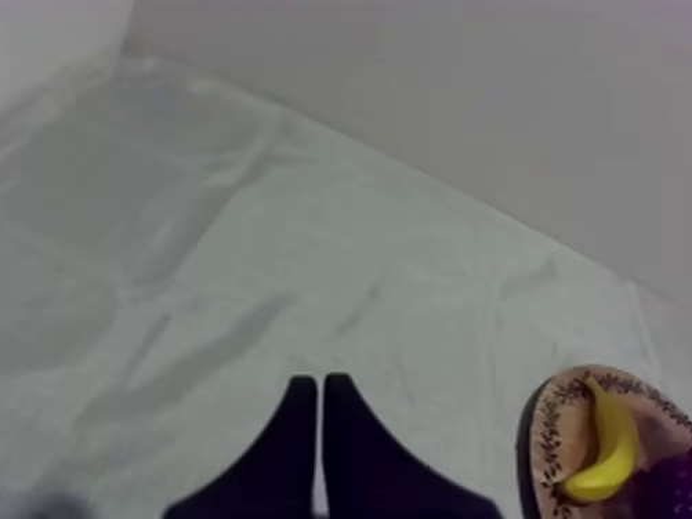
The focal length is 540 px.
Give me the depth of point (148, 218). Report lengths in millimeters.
436 millimeters.
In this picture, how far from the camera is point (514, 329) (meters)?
0.507 meters.
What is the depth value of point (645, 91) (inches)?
23.0 inches.
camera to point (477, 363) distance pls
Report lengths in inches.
17.6 inches.
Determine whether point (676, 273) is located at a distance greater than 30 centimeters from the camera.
Yes.
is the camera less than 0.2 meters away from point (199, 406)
No.
